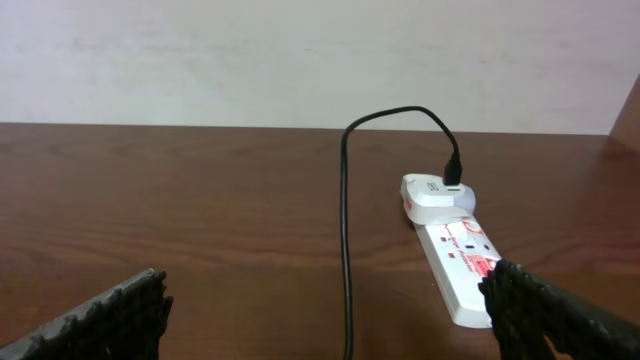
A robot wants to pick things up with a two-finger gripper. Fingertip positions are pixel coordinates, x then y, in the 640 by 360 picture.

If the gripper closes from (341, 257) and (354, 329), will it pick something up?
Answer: No

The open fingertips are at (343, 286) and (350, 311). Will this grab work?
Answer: No

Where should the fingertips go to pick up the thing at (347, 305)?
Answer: [[332, 299], [362, 298]]

